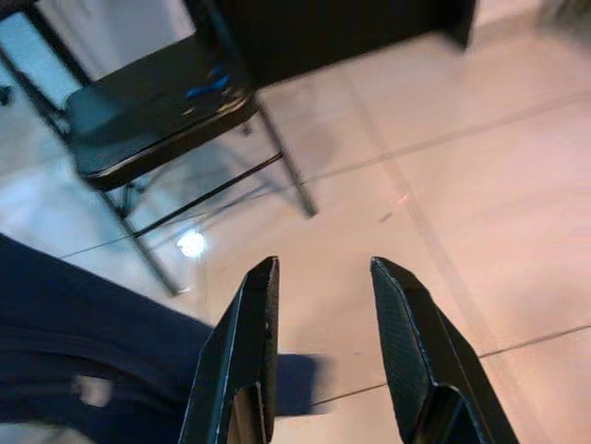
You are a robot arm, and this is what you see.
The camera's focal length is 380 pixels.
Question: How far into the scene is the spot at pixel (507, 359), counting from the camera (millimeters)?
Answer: roughly 687 mm

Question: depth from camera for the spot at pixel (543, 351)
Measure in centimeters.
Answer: roughly 68.1 cm

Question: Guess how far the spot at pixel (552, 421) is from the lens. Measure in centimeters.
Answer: roughly 62.2 cm

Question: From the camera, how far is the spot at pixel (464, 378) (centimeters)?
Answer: roughly 6.7 cm

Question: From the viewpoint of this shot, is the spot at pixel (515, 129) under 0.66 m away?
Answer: no

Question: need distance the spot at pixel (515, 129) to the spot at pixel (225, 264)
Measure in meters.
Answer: roughly 0.799 m

